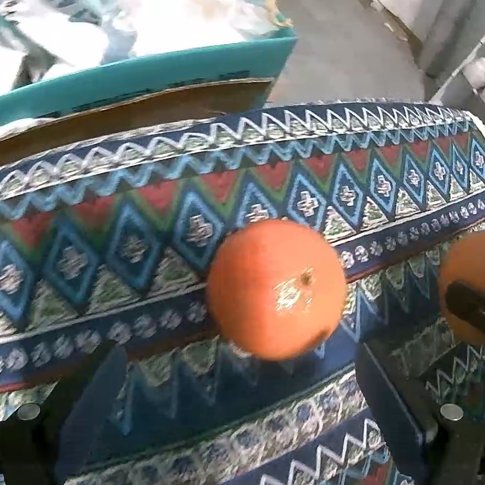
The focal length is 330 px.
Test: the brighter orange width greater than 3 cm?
Yes.
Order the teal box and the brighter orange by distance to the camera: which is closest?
The brighter orange.
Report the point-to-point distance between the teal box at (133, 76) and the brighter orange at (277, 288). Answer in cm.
23.2 cm.
